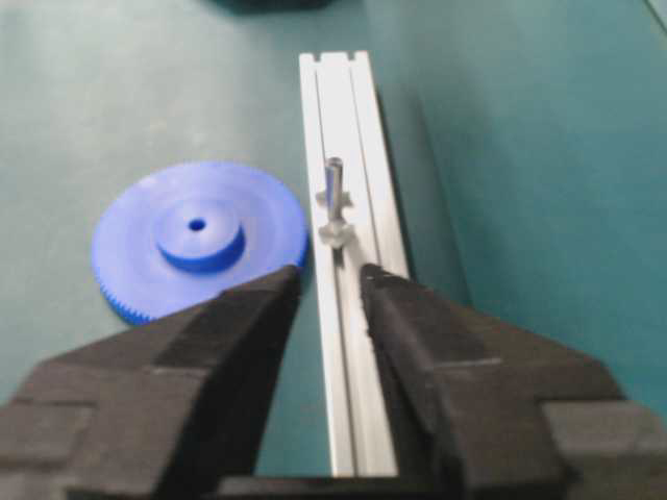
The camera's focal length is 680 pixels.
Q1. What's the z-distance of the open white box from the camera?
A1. no open white box in this image

Q2. How far away does the shaft sit from the point where this was shot?
A2. 440 millimeters

Q3. What margin of depth does the spot at column 324, row 86 have over the gear at pixel column 199, row 245?
A3. 120 millimeters

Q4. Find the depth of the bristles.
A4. bristles not found

